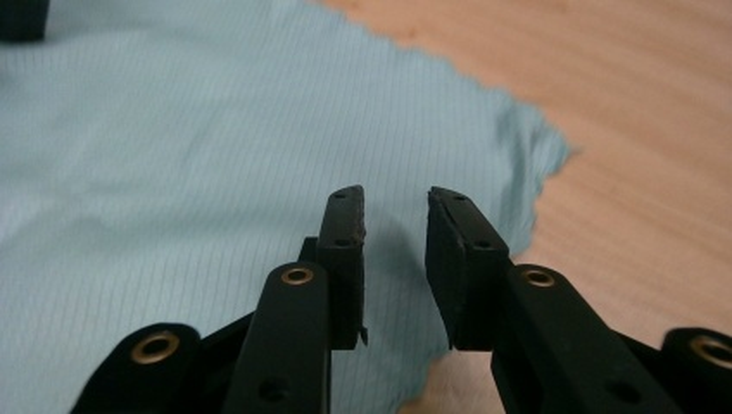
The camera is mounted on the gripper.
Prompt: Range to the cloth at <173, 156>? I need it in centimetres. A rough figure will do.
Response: roughly 13 cm

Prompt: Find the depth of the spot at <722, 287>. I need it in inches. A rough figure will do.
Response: roughly 5 in

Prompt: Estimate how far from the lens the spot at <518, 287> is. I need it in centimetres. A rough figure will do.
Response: roughly 7 cm

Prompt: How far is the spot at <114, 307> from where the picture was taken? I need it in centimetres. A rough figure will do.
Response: roughly 11 cm

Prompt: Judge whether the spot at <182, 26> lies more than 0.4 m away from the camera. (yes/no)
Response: no

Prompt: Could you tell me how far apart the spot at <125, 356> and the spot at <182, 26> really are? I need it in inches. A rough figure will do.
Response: roughly 6 in

